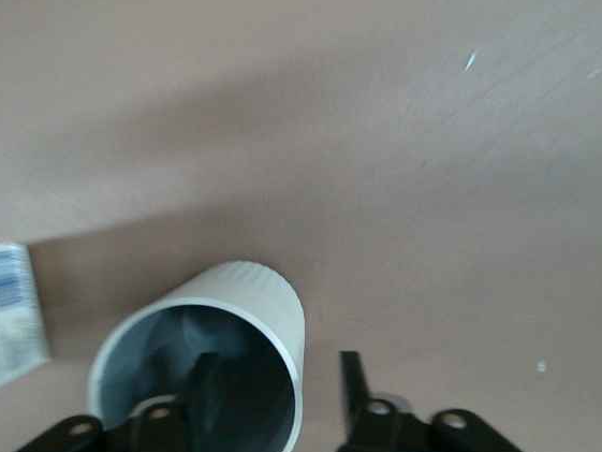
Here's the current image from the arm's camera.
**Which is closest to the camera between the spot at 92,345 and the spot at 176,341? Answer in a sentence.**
Looking at the spot at 92,345 and the spot at 176,341, the camera sits closer to the spot at 176,341.

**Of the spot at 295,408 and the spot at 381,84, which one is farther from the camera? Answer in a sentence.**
When the spot at 381,84 and the spot at 295,408 are compared by camera distance, the farther is the spot at 381,84.

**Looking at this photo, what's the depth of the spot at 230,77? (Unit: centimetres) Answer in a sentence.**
The distance from the camera to the spot at 230,77 is 23.9 centimetres.

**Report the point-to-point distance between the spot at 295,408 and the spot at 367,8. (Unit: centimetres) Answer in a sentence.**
The spot at 367,8 lies at a distance from the spot at 295,408 of about 20.5 centimetres.

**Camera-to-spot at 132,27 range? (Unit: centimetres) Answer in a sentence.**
The spot at 132,27 has a depth from the camera of 24.1 centimetres.

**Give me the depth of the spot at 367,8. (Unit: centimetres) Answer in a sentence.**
The z-distance from the camera to the spot at 367,8 is 22.7 centimetres.

